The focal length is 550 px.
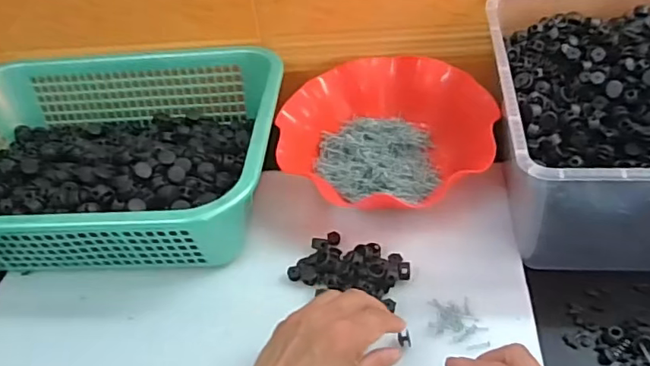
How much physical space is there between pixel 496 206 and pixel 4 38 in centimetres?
65.5

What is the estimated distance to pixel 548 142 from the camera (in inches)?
20.52

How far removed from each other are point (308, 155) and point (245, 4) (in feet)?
0.624

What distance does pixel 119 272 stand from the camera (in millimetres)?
554

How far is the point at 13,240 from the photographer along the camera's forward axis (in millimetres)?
520

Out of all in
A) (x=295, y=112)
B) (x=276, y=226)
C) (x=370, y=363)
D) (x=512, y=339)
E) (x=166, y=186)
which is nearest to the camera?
(x=370, y=363)

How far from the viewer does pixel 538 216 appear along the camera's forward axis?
0.472m

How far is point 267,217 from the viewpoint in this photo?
1.972 feet

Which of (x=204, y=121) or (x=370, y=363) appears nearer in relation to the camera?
(x=370, y=363)

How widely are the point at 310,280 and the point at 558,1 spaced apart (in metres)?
0.416

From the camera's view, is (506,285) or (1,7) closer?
(506,285)

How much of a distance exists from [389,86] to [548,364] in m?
0.363

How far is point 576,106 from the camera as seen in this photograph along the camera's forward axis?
54.8 centimetres

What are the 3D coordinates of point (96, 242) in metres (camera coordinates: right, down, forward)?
(-0.213, 0.058, 0.519)

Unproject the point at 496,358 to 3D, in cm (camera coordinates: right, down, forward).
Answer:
(11.9, 12.3, 37.2)

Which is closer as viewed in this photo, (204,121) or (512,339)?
(512,339)

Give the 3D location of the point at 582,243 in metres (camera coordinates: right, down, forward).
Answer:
(0.225, 0.054, 0.478)

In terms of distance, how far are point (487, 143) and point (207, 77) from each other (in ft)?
1.173

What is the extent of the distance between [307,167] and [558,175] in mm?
275

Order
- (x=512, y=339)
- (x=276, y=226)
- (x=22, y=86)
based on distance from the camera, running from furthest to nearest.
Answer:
(x=22, y=86) → (x=276, y=226) → (x=512, y=339)

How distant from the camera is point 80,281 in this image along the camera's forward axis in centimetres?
55.3

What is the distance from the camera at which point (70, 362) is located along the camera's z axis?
0.502m

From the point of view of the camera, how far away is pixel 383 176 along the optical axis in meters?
0.581
